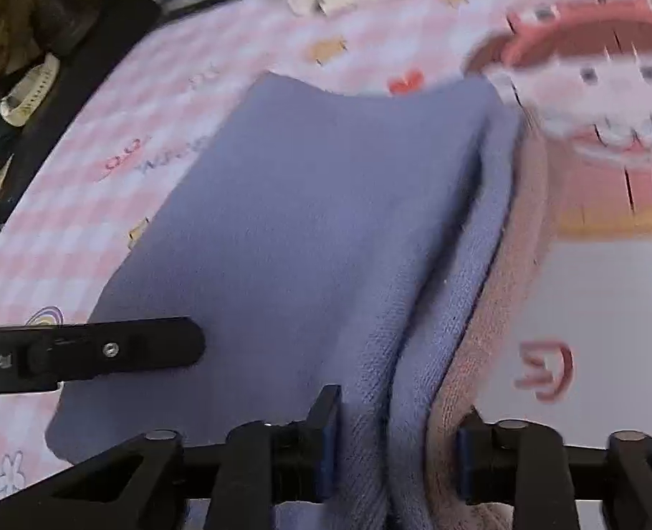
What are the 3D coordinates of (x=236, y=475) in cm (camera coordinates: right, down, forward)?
(-1.4, 3.2, 7.7)

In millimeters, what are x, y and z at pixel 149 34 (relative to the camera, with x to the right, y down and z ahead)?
(-240, -303, 637)

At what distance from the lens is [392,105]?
19.2cm

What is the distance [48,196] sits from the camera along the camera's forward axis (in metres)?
0.48

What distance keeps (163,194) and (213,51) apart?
0.660 ft

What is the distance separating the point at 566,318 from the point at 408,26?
0.27 m

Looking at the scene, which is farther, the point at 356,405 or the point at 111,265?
the point at 111,265

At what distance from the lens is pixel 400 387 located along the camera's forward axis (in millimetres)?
115

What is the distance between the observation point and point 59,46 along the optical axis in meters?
0.58

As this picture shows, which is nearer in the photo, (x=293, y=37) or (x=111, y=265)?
(x=111, y=265)

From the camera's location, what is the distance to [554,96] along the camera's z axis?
26.9 cm

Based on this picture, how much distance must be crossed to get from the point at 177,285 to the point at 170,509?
4.61 inches

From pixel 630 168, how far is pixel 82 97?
0.59 meters

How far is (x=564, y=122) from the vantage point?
25.5 centimetres

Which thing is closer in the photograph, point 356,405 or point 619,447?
point 619,447

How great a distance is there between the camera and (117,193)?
0.41m

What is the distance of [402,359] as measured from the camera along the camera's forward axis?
0.12 m

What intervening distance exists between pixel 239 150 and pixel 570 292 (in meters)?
0.15

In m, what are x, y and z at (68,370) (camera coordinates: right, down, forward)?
(-0.080, 0.031, 0.149)

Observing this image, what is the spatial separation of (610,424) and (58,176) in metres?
0.52

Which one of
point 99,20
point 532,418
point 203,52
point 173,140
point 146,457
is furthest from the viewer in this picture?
point 99,20

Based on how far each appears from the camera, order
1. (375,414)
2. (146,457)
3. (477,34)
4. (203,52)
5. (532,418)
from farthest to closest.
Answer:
(203,52) → (477,34) → (532,418) → (375,414) → (146,457)

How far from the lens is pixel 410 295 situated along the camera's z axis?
129mm
